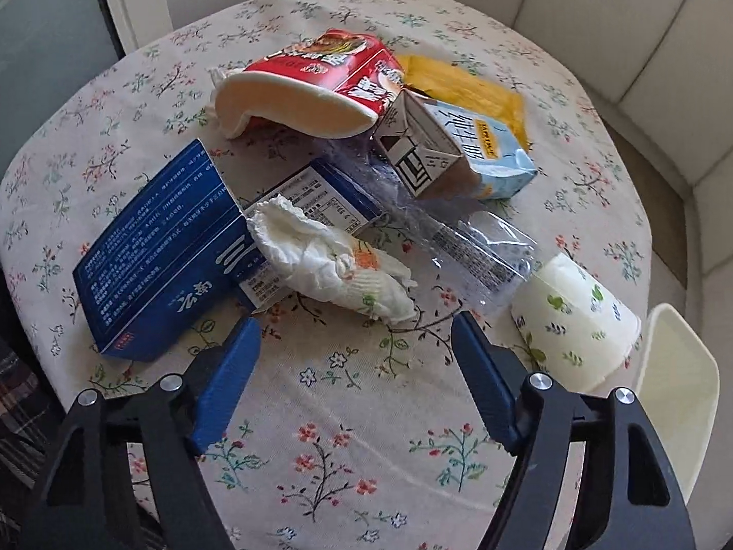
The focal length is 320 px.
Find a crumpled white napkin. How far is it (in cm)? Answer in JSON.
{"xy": [332, 258], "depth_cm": 14.1}
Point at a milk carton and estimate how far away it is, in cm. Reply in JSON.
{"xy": [461, 150], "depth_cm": 13.0}
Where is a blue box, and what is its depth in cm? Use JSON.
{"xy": [161, 253], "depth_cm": 12.5}
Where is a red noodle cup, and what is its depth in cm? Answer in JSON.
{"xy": [311, 88], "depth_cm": 13.2}
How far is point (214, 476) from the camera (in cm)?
12.4
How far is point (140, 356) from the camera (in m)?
0.13
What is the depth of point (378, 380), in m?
0.16
